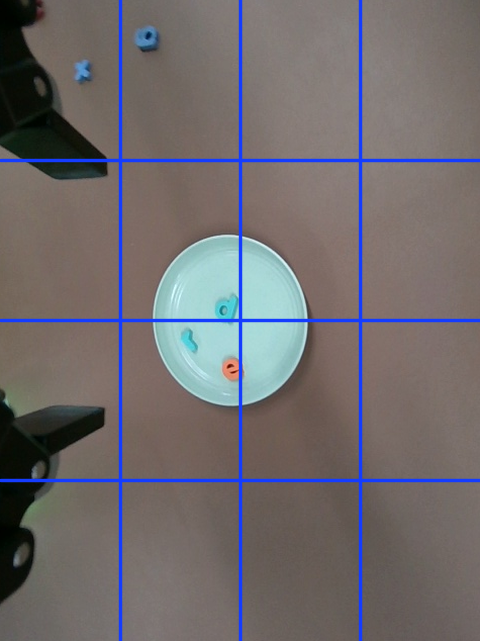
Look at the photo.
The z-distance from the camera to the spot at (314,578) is 44.5 cm.
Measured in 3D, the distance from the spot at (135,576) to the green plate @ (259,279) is 46.1 cm.
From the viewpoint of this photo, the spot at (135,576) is 55.5 cm away.
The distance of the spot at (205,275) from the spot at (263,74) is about 24.1 cm.
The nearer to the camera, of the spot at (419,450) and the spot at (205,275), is the spot at (419,450).
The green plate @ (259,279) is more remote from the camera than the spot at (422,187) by 7.0 cm.
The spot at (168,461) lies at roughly 52.4 cm from the camera.
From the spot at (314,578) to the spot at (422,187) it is 44.3 cm.
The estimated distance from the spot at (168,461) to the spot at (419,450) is 31.3 cm.
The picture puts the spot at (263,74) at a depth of 44.9 cm.
